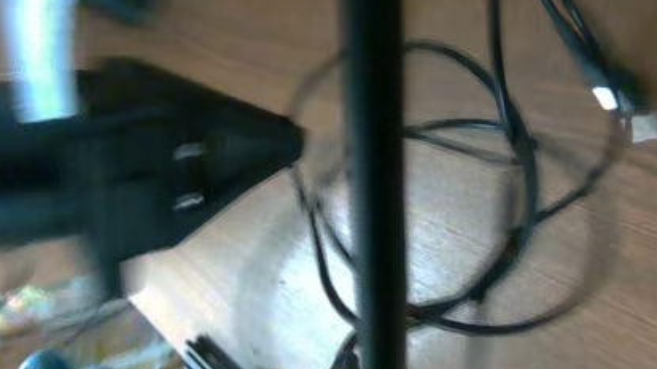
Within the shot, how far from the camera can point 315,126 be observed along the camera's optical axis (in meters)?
0.409

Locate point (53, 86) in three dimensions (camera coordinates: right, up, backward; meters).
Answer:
(-0.086, 0.031, -0.172)

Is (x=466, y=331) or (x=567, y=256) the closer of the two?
(x=567, y=256)

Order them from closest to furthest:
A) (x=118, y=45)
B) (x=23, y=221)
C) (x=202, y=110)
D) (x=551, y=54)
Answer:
(x=23, y=221), (x=202, y=110), (x=551, y=54), (x=118, y=45)

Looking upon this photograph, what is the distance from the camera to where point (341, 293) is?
1.357 feet

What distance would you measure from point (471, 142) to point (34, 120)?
0.221 m

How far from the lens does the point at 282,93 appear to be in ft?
1.430

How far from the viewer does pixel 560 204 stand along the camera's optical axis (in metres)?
0.264

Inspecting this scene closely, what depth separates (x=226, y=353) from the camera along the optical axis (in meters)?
0.578

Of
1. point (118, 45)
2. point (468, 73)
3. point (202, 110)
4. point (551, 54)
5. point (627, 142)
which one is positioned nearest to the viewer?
point (202, 110)

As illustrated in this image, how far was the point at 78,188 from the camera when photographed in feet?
0.525

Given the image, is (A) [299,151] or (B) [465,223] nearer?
(A) [299,151]

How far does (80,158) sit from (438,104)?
217 mm

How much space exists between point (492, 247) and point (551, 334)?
0.192 ft

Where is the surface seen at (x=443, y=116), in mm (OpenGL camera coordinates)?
(71, 42, -315)

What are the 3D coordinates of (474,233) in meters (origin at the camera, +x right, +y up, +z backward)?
(0.090, -0.030, -0.309)

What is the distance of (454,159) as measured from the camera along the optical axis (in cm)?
31.3

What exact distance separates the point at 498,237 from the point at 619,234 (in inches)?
2.73

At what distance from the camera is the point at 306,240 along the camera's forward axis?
44.0 cm

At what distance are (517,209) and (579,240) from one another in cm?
3.8

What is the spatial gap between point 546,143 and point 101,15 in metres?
0.641

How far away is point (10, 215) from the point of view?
165mm

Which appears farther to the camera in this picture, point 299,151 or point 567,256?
point 567,256
